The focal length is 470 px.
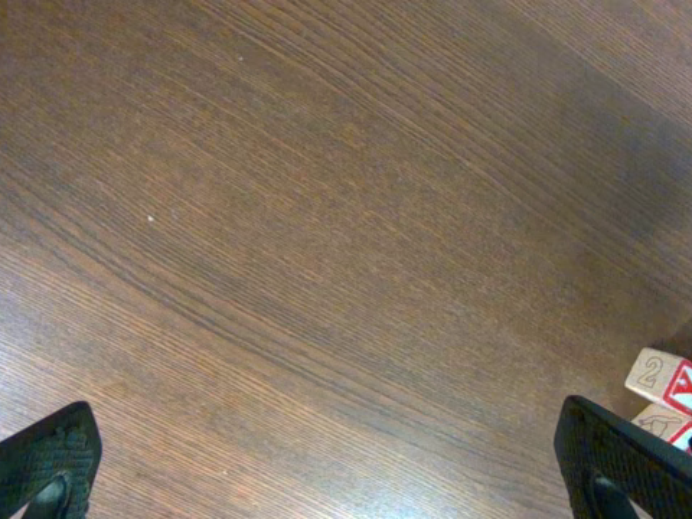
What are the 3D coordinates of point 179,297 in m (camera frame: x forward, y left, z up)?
(0.272, 0.098, -0.022)

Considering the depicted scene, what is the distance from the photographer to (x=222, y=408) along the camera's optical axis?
278 millimetres

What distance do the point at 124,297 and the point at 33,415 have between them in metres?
0.085

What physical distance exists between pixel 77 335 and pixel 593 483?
268 millimetres

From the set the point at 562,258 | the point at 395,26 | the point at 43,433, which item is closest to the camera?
the point at 43,433

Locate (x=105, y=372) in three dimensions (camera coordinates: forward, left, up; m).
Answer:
(0.267, 0.140, -0.066)

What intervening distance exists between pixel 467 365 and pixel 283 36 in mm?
233

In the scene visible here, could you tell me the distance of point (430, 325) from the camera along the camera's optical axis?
297 millimetres

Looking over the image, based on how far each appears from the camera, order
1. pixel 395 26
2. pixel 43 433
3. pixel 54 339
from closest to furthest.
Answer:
pixel 43 433 → pixel 54 339 → pixel 395 26

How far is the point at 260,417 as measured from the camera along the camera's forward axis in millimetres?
282

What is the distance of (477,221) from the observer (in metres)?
0.301

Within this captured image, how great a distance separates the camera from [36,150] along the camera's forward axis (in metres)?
0.257

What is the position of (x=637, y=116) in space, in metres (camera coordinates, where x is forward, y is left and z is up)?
(0.317, -0.195, 0.096)

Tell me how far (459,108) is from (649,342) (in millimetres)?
205

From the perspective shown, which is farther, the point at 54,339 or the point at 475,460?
the point at 475,460

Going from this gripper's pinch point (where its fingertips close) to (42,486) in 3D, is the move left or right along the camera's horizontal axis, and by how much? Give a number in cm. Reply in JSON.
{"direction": "left", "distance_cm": 4.7}

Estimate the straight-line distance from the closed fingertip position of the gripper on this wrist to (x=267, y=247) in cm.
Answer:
19.4

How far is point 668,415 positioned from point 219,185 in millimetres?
319

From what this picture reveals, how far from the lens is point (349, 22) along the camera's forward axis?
284 millimetres

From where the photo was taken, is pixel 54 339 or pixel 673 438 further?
pixel 673 438

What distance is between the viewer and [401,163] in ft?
0.957

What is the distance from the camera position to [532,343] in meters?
0.309

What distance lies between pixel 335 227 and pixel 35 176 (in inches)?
6.84

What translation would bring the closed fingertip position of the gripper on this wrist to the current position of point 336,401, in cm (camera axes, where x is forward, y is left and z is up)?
(19.4, 0.2, -5.4)

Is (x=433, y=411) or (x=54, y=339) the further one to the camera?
(x=433, y=411)

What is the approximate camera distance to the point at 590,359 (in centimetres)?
31.6

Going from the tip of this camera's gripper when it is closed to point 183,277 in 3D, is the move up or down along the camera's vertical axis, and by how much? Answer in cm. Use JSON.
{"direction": "up", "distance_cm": 2.3}
